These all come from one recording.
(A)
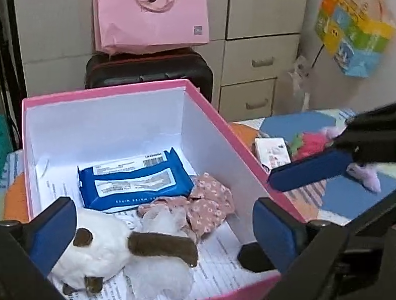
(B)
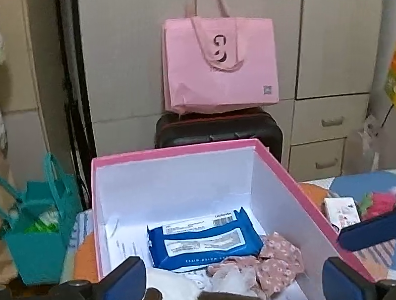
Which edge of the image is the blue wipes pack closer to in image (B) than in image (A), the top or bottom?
Bottom.
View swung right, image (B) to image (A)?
Yes.
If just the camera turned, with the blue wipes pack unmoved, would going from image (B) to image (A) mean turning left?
No.
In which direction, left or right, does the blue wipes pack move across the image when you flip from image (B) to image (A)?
Left.
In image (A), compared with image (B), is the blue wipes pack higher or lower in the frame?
Higher.
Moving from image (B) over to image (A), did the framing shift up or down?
Down.
